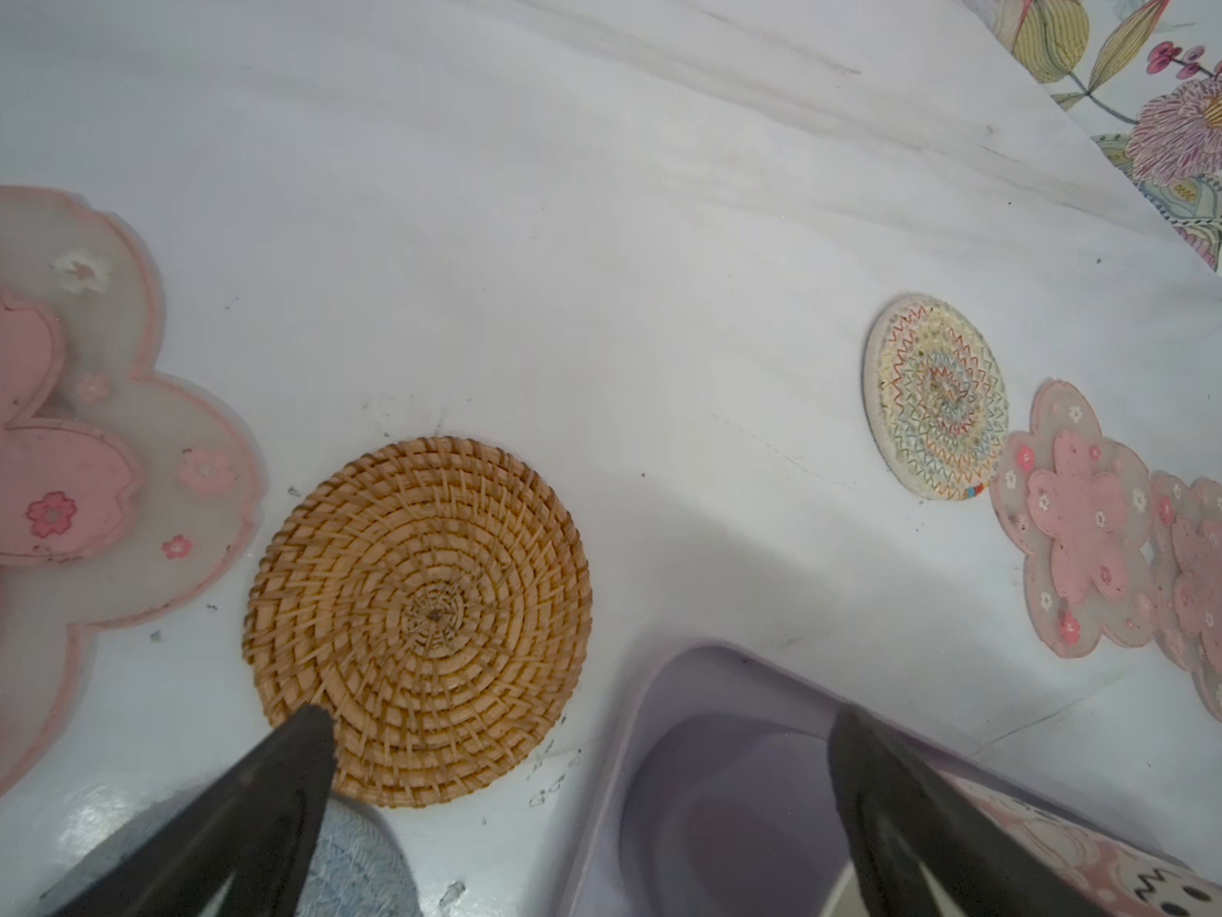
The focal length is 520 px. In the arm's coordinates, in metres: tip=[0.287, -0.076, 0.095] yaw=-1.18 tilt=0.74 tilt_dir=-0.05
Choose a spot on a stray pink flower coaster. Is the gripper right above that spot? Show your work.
Stray pink flower coaster: pixel (56, 504)
Spot straight below the gripper: (485, 658)
Error right in the image ≈ -0.118 m
Error up in the image ≈ 0.045 m
Image right, in the arm's axes = (cos(yaw), sin(yaw)) = (cos(-1.18), sin(-1.18)) = (0.381, -0.925)
Image up, in the arm's axes = (-sin(yaw), cos(yaw)) = (0.925, 0.381)
Move = error right × image right + error up × image up = -0.118 × (0.381, -0.925) + 0.045 × (0.925, 0.381) = (-0.003, 0.126) m
New position = tip + move = (0.287, -0.076) + (-0.003, 0.126) = (0.284, 0.050) m
Length of the move = √((-0.003)² + 0.126²) = 0.126 m
Lined up (within 0.02 m)? 0.126 ≥ 0.02, so no
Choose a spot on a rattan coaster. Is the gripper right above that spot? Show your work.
Rattan coaster: pixel (418, 603)
Spot straight below the gripper: (485, 658)
Error right in the image ≈ -0.022 m
Error up in the image ≈ 0.018 m
Image right, in the arm's axes = (cos(yaw), sin(yaw)) = (cos(-1.18), sin(-1.18)) = (0.381, -0.925)
Image up, in the arm's axes = (-sin(yaw), cos(yaw)) = (0.925, 0.381)
Move = error right × image right + error up × image up = -0.022 × (0.381, -0.925) + 0.018 × (0.925, 0.381) = (0.008, 0.027) m
New position = tip + move = (0.287, -0.076) + (0.008, 0.027) = (0.295, -0.049) m
Length of the move = √(0.008² + 0.027²) = 0.028 m
Lined up (within 0.02 m)? 0.028 ≥ 0.02, so no
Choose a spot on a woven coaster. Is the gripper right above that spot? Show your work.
Woven coaster: pixel (932, 377)
Spot straight below the gripper: (485, 658)
Error right in the image ≈ 0.238 m
Error up in the image ≈ 0.117 m
Image right, in the arm's axes = (cos(yaw), sin(yaw)) = (cos(-1.18), sin(-1.18)) = (0.381, -0.925)
Image up, in the arm's axes = (-sin(yaw), cos(yaw)) = (0.925, 0.381)
Move = error right × image right + error up × image up = 0.238 × (0.381, -0.925) + 0.117 × (0.925, 0.381) = (0.199, -0.176) m
New position = tip + move = (0.287, -0.076) + (0.199, -0.176) = (0.486, -0.252) m
Length of the move = √(0.199² + (-0.176)²) = 0.266 m
Lined up (within 0.02 m)? 0.266 ≥ 0.02, so no
